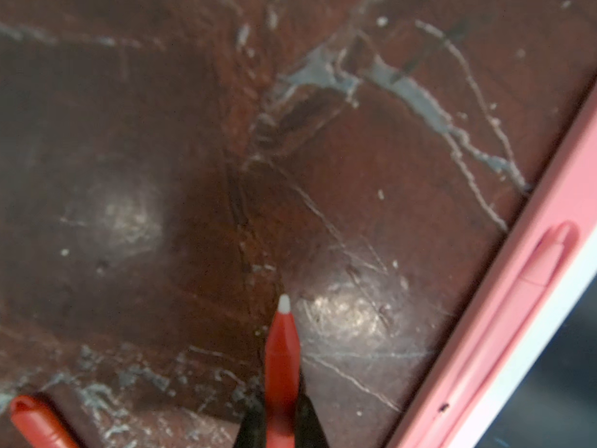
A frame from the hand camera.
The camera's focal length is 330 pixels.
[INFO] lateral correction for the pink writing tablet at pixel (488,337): right
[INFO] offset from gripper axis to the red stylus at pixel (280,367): 1mm right; 18mm up
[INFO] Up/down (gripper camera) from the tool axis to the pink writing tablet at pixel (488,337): up
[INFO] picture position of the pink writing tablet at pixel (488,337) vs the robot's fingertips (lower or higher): higher
